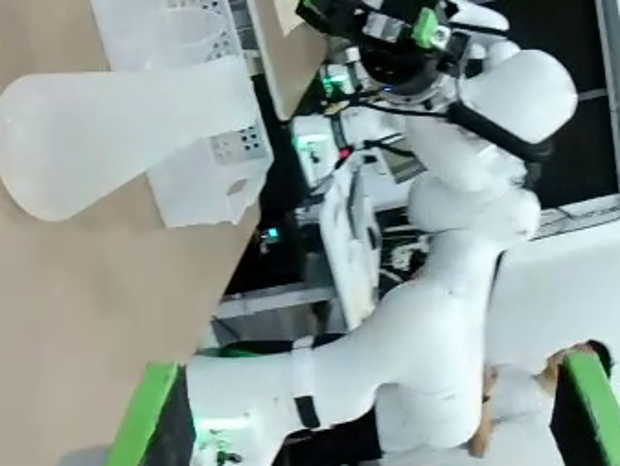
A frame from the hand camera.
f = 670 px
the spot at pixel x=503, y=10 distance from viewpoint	177.0 inches
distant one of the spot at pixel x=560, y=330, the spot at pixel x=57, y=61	The spot at pixel x=560, y=330
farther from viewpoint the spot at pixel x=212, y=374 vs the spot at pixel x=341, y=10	The spot at pixel x=212, y=374
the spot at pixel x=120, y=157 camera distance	16.4 inches
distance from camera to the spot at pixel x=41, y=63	18.7 inches
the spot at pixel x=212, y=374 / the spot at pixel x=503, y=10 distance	169.7 inches
